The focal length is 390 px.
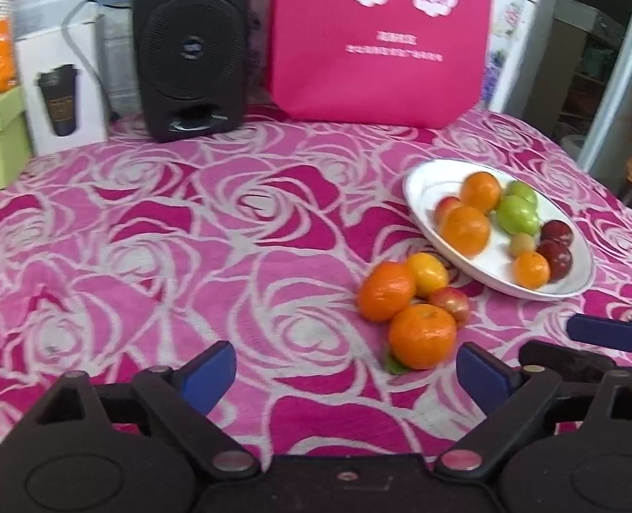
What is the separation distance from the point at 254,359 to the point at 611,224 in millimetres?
470

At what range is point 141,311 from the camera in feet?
0.753

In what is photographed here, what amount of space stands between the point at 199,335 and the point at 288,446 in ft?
0.284

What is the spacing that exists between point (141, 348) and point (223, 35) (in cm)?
30.6

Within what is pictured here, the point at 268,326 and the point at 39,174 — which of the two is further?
the point at 39,174

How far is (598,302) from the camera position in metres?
0.285

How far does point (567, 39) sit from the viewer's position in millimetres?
1529

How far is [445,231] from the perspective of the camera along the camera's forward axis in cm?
29.6

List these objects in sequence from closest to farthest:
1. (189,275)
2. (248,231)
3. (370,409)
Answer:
(370,409) < (189,275) < (248,231)

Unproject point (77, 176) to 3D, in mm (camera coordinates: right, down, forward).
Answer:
(-240, -78, 328)

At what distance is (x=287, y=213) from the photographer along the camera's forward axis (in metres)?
0.327

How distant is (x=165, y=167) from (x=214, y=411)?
0.256 meters

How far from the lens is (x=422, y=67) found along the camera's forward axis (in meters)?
0.431

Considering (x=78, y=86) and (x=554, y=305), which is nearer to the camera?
(x=554, y=305)

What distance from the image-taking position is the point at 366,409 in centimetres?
20.3

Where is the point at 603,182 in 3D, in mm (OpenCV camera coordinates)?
(935, -246, 997)

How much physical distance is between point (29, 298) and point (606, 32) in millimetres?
2427

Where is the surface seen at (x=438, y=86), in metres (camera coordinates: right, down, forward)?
(0.156, -0.222, 0.451)

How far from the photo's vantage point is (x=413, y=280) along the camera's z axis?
9.80 inches

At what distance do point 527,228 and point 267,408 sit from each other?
0.281 meters

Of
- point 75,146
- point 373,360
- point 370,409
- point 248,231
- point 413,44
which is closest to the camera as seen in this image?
point 370,409

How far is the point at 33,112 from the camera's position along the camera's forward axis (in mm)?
328
